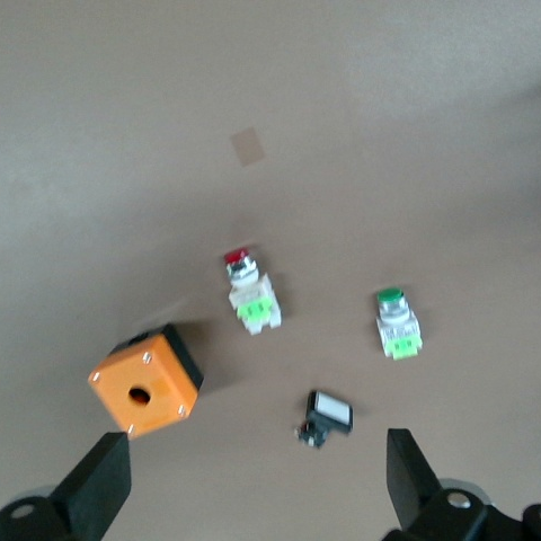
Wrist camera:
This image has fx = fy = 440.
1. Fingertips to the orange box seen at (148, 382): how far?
About 27.2 cm.
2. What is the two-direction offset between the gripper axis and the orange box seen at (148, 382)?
12.1 cm to the left / 5.9 cm down.
